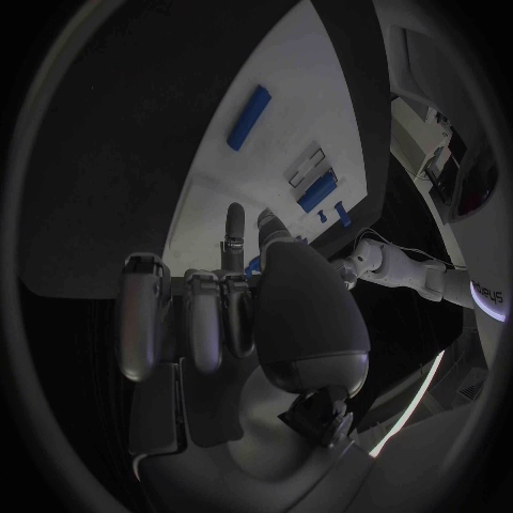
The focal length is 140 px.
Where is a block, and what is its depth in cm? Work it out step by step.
Pixel: (315, 192)
Edge pixels: (302, 208), (334, 175)
Size in pixels = √((334 - 302)² + (208 - 175)²) = 46 px
Physical size ≈ 6.3 cm
Distance = focal length × physical size / size in pixels = 140 × 6.3 / 46 = 19.2 cm
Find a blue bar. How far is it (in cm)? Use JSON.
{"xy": [248, 117], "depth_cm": 10.0}
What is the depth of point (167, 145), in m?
0.106
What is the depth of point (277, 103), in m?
0.106
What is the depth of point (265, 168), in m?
0.166
